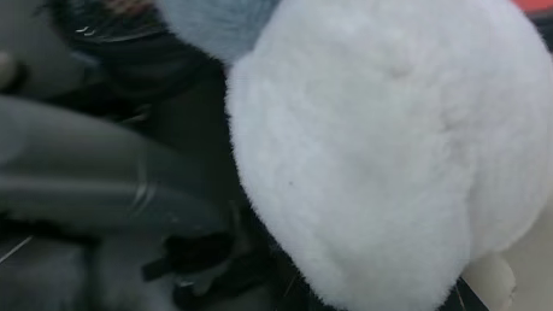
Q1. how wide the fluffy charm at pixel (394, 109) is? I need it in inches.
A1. 2.1 in.

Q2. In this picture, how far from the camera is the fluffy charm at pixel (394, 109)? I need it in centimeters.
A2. 5.9 cm.

